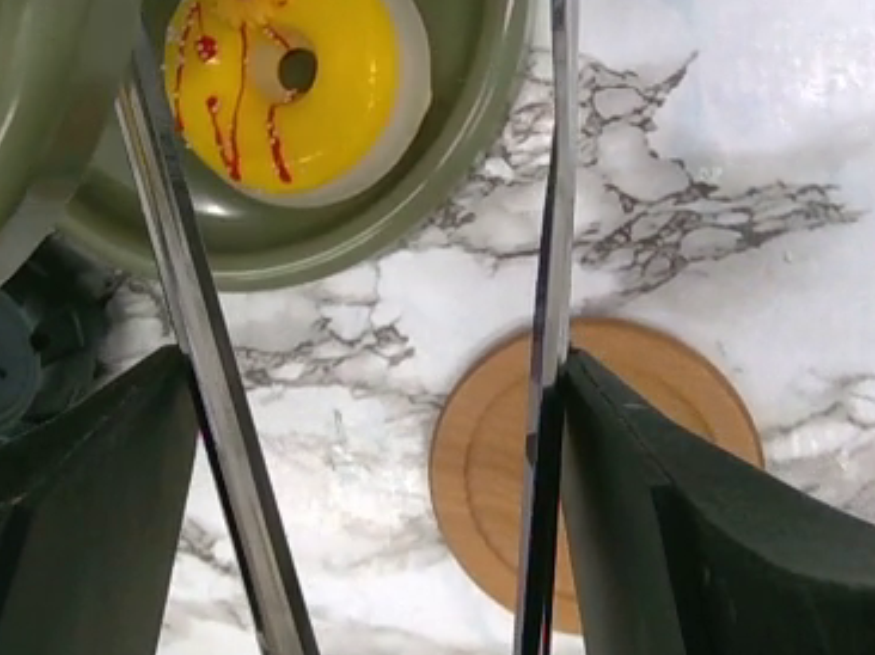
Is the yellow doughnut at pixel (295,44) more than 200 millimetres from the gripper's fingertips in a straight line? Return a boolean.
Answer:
false
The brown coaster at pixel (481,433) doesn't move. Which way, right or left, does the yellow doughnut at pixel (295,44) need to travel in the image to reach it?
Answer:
right
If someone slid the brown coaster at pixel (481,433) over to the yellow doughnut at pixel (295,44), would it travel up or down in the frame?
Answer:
up
